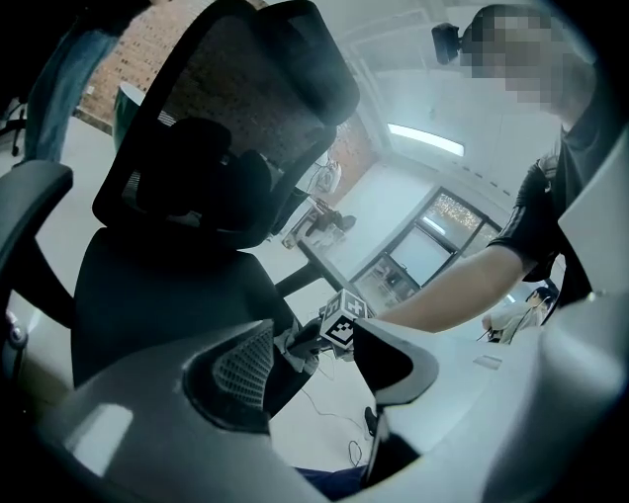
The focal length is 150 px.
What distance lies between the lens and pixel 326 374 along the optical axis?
1005 mm

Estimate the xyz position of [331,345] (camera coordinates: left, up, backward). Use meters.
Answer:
(-0.033, -0.182, -0.261)

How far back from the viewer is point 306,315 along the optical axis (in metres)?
1.396

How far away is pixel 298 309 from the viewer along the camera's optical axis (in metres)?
1.385

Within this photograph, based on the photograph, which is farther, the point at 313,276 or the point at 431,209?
the point at 431,209

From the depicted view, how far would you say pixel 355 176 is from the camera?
9.644 feet

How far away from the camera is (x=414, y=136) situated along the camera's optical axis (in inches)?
60.66

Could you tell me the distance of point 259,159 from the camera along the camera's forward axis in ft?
1.139

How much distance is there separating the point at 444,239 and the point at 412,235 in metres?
0.555

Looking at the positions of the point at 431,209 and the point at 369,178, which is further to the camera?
the point at 369,178

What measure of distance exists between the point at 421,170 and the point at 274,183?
10.038 ft

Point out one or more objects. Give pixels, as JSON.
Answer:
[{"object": "chair seat", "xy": [165, 286]}, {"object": "mesh backrest", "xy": [224, 107]}, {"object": "armrest", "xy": [28, 198]}]

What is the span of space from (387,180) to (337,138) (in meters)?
1.232

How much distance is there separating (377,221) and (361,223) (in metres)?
0.305

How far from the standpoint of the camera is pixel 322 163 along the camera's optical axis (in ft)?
4.995

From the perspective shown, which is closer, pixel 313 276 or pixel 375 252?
pixel 313 276

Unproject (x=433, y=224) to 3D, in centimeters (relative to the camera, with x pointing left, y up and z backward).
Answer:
(-208.6, 46.7, -219.2)

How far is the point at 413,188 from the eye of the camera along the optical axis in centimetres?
225.4
